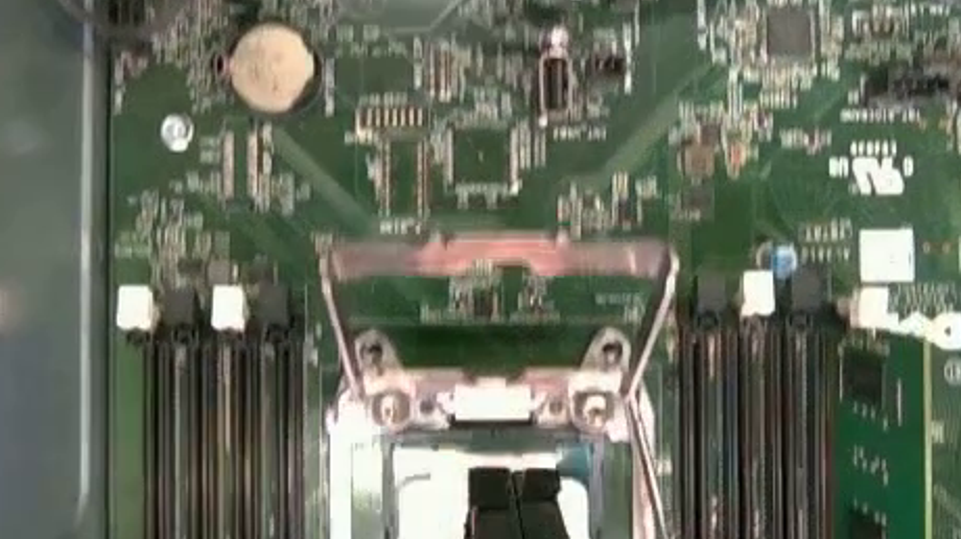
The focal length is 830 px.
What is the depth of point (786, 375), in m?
0.191
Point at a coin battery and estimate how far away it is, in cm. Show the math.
Pixel: (270, 67)
Endpoints: (245, 31), (301, 107)
Size in pixels = sqrt((301 - 245)^2 + (107 - 31)^2) = 94 px
True size: about 2.2 cm
Distance from the camera = focal length * true size / size in pixels = 830 * 2.2 / 94 = 19.4 cm
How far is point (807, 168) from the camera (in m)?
0.197
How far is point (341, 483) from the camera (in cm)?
19.1
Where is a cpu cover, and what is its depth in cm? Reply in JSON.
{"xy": [496, 258], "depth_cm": 18.8}
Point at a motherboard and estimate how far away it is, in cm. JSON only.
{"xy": [809, 95], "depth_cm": 19.7}
